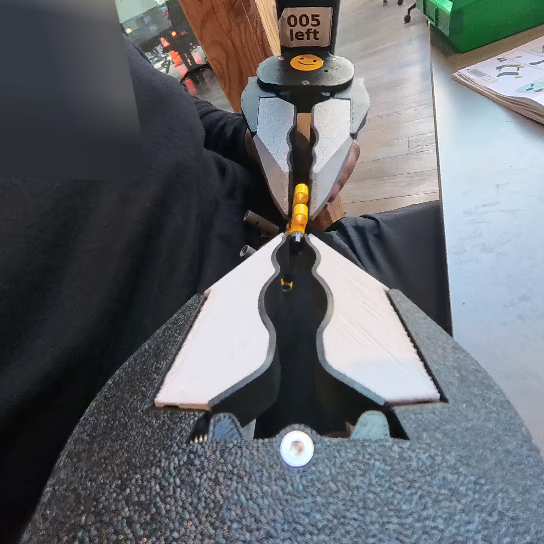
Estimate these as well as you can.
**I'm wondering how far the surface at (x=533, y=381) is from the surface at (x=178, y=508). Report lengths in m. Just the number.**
0.165

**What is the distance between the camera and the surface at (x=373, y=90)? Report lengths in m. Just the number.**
1.968

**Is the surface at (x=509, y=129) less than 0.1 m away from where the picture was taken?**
no

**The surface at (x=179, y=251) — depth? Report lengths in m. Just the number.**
0.187

